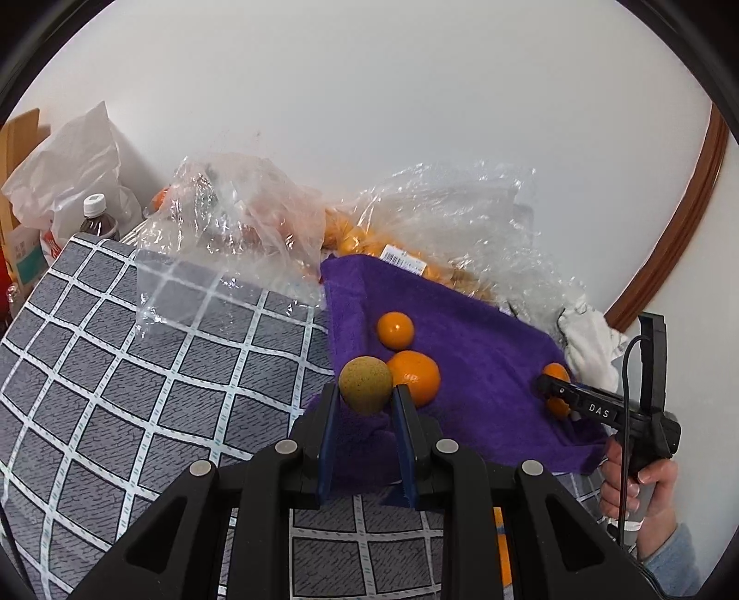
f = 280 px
| 3D dist the spot at column 478, row 225 to the round yellow-green fruit at column 365, row 386 | 14.7 inches |
| estimated 3D distance, the spot at column 356, row 515 to the spot at column 441, row 107 | 17.5 inches |
| farther item, the spot at column 409, row 306 vs the round yellow-green fruit at column 365, row 386 | The spot at column 409, row 306 |
| the spot at column 211, row 438 depth | 5.1 inches |
| camera-to-spot at column 441, row 107 distance | 11.7 inches |
| depth reading for the spot at column 514, row 269 | 16.4 inches |
| larger camera distance the spot at column 356, row 515 or the spot at column 400, row 203 | The spot at column 400, row 203 |
| the spot at column 211, row 438 ↔ the spot at column 514, row 269 distance | 18.1 inches |
